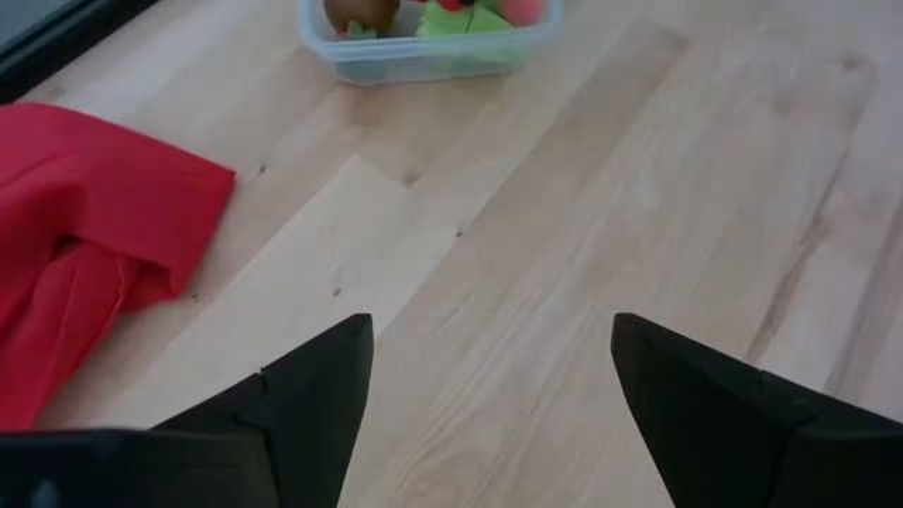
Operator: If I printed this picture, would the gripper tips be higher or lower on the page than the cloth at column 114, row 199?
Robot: lower
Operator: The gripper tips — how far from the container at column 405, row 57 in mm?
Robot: 236
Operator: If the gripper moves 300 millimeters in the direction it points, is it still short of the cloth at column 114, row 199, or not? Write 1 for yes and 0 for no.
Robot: 0
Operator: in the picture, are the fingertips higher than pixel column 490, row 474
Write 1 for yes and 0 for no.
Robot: 1
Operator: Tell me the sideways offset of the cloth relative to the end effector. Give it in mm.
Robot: 192 to the left
